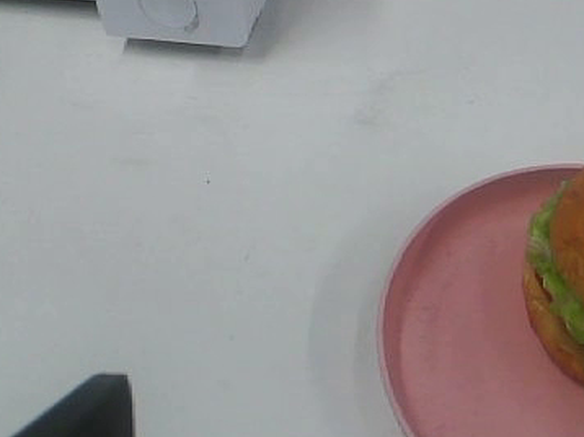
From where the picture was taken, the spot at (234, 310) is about 41 centimetres away.
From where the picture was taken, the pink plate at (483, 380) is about 37 centimetres away.
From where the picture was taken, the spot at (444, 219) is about 41 centimetres away.
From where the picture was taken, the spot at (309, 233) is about 44 centimetres away.
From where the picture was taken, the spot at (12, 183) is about 48 centimetres away.
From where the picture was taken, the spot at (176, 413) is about 38 centimetres away.
